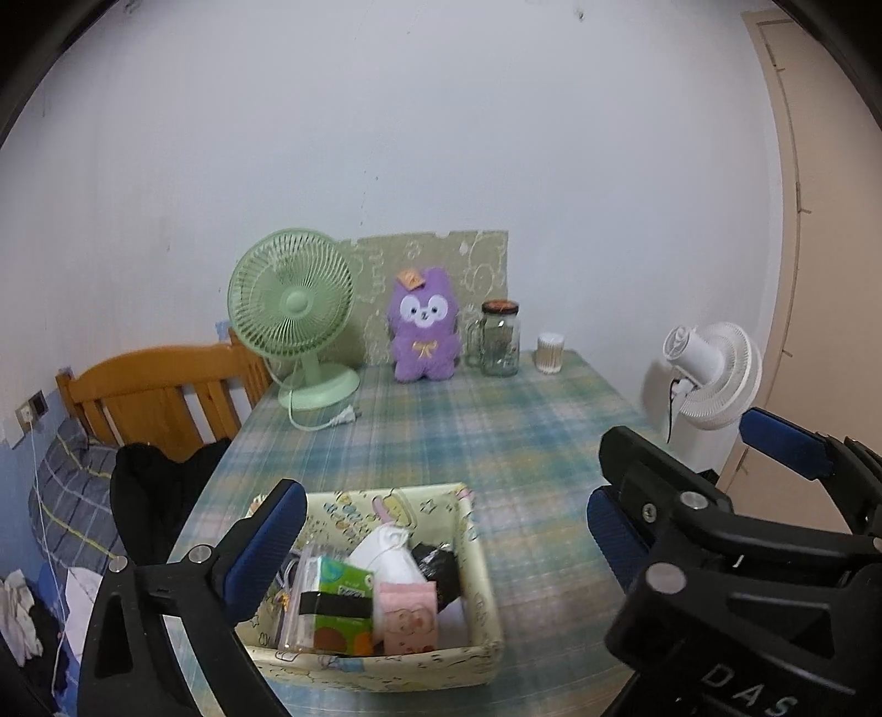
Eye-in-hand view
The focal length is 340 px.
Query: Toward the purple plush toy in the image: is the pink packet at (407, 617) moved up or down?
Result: up
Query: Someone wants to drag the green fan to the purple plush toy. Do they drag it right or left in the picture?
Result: right
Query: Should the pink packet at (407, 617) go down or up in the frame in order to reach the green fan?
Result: up
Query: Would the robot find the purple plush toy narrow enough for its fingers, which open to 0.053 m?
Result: no
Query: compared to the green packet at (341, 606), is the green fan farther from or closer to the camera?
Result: farther
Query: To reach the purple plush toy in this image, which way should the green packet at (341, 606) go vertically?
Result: up
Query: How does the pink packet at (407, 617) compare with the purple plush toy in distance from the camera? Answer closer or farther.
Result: closer
